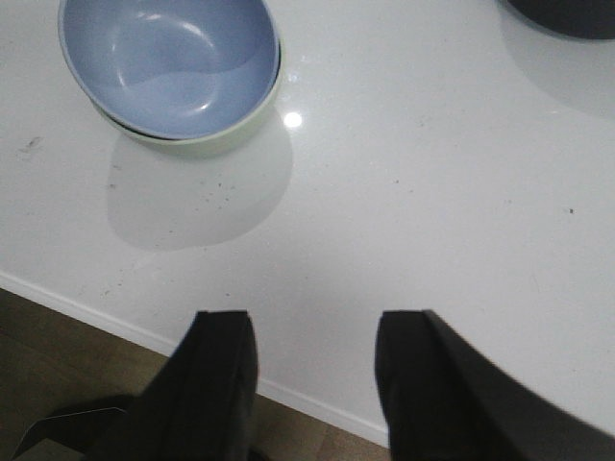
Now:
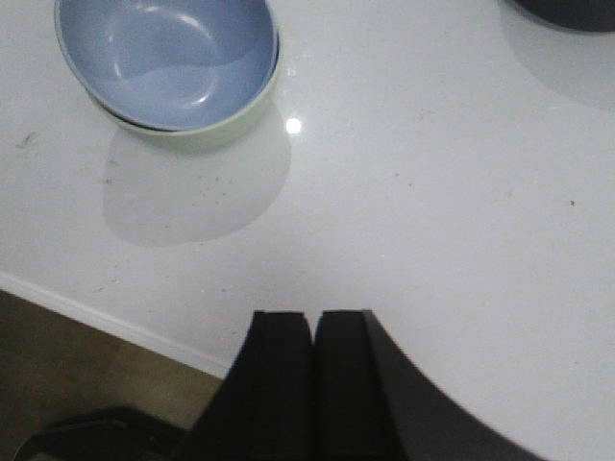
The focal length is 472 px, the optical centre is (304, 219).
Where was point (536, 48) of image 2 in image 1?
[536, 54]
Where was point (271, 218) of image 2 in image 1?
[272, 224]
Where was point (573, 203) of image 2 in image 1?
[572, 211]
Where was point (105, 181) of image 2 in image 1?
[109, 186]
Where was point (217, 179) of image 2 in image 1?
[220, 184]
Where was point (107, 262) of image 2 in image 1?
[112, 267]
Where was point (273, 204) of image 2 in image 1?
[274, 210]
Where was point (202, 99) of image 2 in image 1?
[204, 106]
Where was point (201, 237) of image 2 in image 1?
[204, 243]
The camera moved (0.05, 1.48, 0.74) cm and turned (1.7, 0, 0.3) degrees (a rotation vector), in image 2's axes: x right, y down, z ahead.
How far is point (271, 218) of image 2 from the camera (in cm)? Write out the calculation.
Same point in image 1: (272, 224)
Lens distortion: small
Without the rotation = (272, 224) rotated by (-1.7, 0, -0.3) degrees = (272, 238)
Disparity in y = 238 - 218 = 20 px
Pixels from centre = 238 - 219 = 19 px
Depth = (focal length * move down - pixels from centre * move ahead) / disparity = (472 * 1.48 - 19 * 0.74) / 20 = (698.56 - 14.06) / 20 = 684.5 / 20 = 34.2 cm
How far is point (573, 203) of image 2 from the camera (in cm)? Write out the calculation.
Same point in image 1: (572, 211)
Lens distortion: small
Without the rotation = (572, 211) rotated by (-1.7, 0, -0.3) degrees = (572, 224)
Disparity in y = 224 - 203 = 21 px
Pixels from centre = 224 - 219 = 5 px
Depth = (focal length * move down - pixels from centre * move ahead) / disparity = (472 * 1.48 - 5 * 0.74) / 21 = (698.56 - 3.7) / 21 = 694.86 / 21 = 33.1 cm
